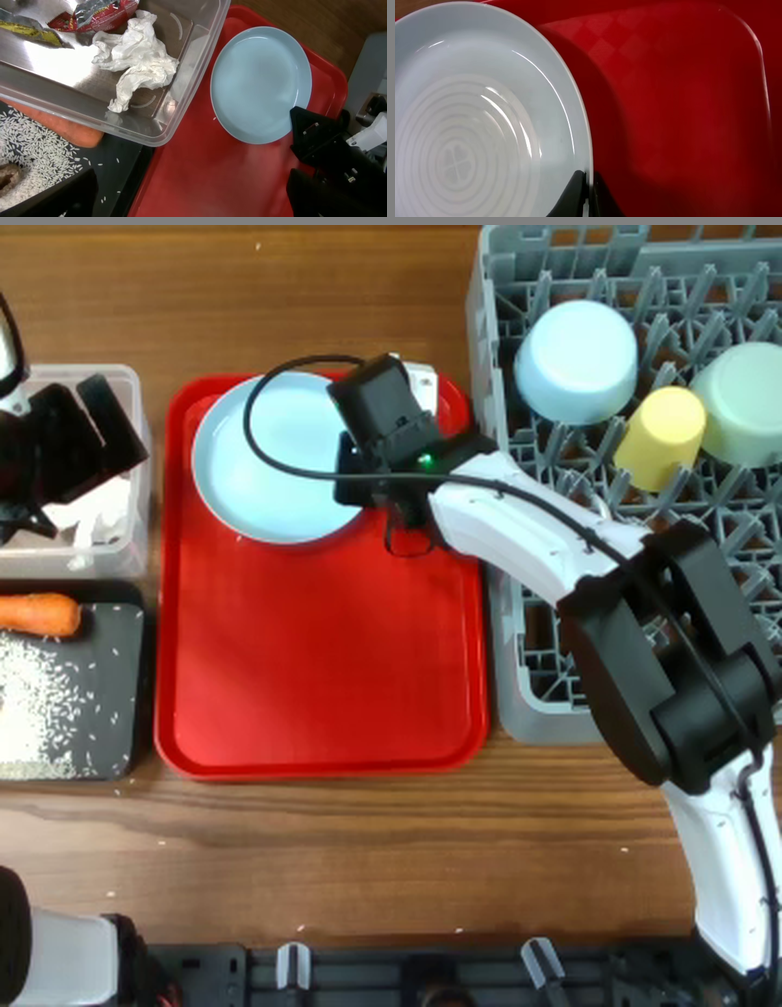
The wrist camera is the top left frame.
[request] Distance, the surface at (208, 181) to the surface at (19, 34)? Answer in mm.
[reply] Around 327 millimetres.
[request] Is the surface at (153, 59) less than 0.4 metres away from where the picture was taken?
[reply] Yes
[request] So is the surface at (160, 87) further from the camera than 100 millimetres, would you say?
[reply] Yes
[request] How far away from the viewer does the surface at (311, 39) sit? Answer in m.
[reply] The surface at (311, 39) sits about 0.350 metres away.
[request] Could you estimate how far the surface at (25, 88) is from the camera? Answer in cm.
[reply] Around 18.4 centimetres.
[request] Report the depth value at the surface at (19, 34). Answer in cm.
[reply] The surface at (19, 34) sits about 23.4 centimetres away.
